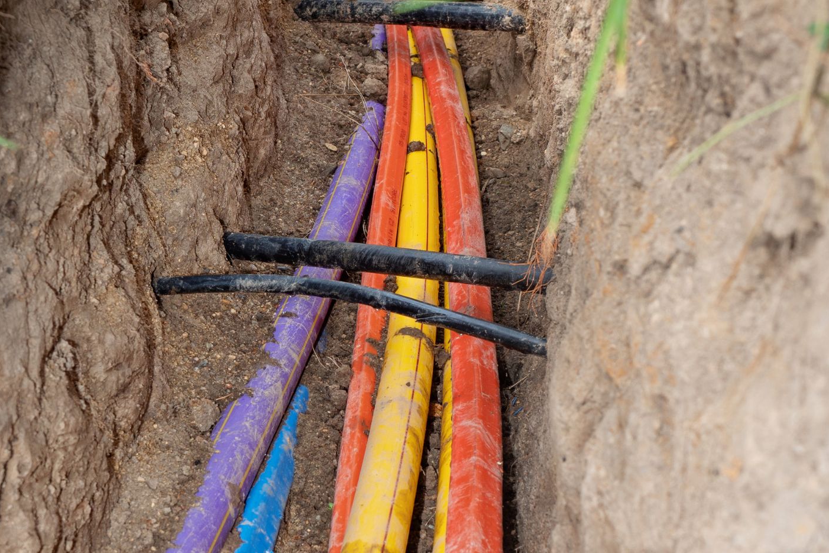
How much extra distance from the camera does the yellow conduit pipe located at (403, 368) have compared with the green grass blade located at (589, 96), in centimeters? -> 33.3 cm
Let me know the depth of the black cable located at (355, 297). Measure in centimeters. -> 90.8 cm
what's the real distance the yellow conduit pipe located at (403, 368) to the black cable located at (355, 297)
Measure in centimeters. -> 9.0 cm
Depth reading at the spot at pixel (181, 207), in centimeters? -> 97.9 cm
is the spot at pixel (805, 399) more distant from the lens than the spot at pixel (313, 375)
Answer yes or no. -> no
